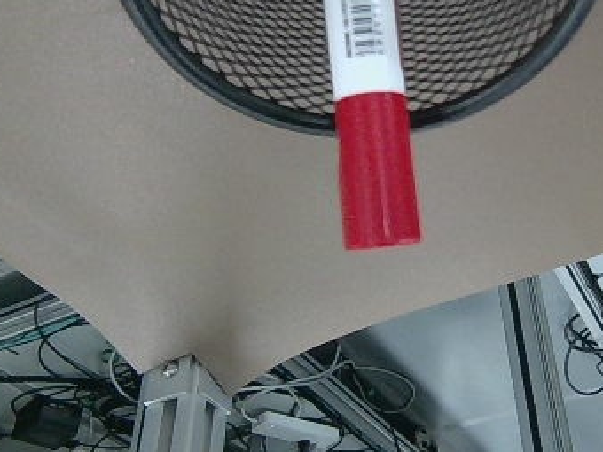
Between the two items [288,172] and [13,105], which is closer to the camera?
[13,105]

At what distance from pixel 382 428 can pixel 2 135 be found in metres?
1.962

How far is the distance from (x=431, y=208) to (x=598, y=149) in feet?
0.248

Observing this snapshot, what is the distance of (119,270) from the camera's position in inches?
15.56

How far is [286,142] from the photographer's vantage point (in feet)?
1.080

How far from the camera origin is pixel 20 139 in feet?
1.094

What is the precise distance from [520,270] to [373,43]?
0.265 m

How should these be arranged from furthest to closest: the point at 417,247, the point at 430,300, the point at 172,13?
the point at 430,300 > the point at 417,247 > the point at 172,13

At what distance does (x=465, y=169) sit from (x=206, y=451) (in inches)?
7.96

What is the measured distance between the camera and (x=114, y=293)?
0.410m

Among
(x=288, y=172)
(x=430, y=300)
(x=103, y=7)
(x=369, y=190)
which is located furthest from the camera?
(x=430, y=300)

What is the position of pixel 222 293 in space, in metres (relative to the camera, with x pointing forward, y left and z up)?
(0.408, 0.038, -0.033)

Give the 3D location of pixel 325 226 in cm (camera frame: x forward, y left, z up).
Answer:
(36.7, -1.1, 0.0)

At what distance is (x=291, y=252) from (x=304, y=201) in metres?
0.036

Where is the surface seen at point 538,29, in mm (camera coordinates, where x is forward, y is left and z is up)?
(166, -49, 41)

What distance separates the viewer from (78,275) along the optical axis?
1.312 feet

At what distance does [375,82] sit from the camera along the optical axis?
147mm

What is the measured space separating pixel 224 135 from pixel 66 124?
0.194 feet

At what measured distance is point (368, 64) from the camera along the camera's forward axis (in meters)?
0.148

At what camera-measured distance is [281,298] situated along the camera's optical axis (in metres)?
0.411

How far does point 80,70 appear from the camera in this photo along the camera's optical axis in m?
0.305

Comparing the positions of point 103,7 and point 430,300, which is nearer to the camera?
point 103,7

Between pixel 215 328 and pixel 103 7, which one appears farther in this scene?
pixel 215 328
